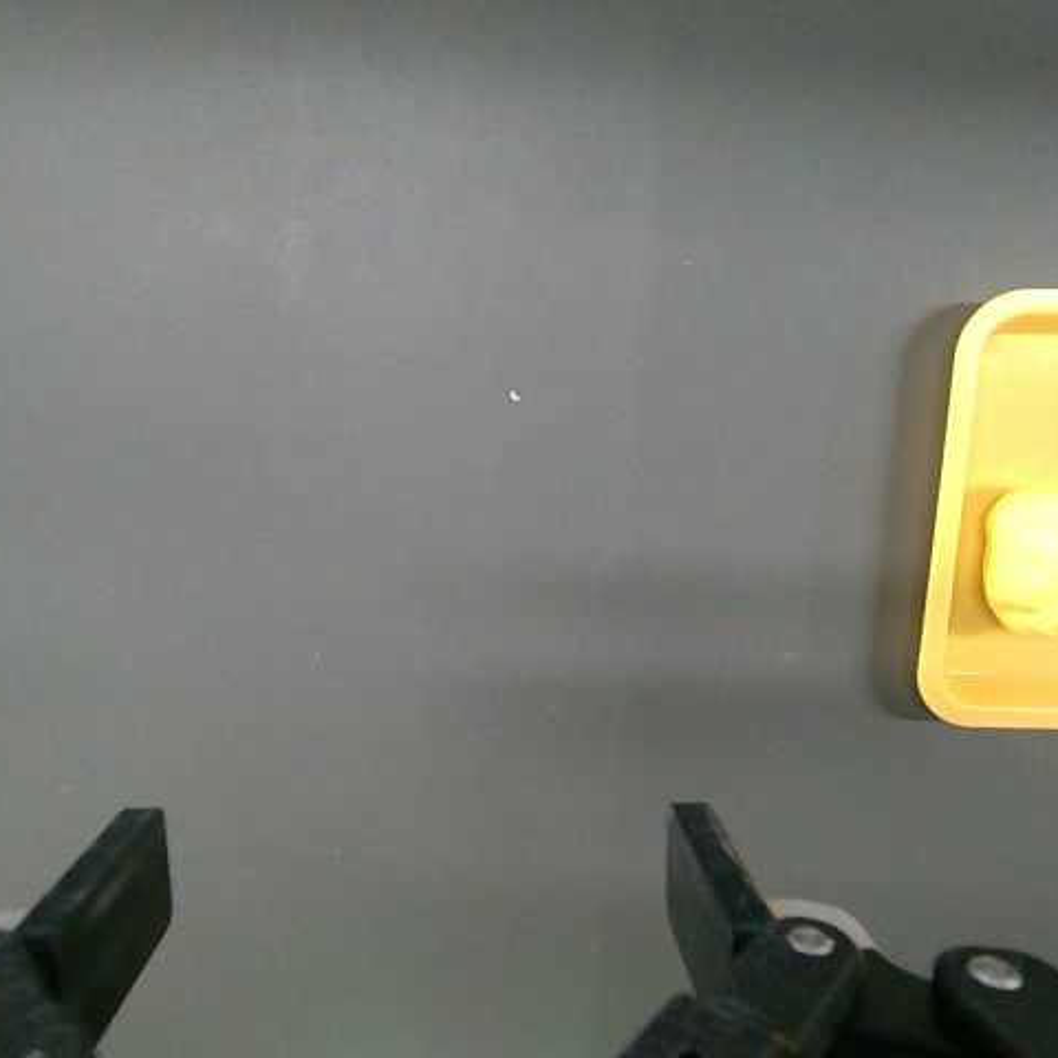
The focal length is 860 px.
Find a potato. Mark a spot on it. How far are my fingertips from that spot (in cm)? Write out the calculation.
Where the fingertips would meet: at (420, 861), depth ≈ 16.4 cm
Potato: at (1045, 558), depth ≈ 47.8 cm
Forward = object depth - fingertip depth = 47.8 - 16.4 = 31.4 cm
Right of the fingertips ≈ 33.3 cm
Down from the fingertips ≈ -5.1 cm
Straight-line distance = sqrt(forward^2 + right^2 + down^2) = sqrt(31.4^2 + 33.3^2 + (-5.1)^2) = 46.1 cm
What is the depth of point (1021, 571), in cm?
48.3
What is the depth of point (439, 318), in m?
0.52
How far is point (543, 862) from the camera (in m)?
0.59
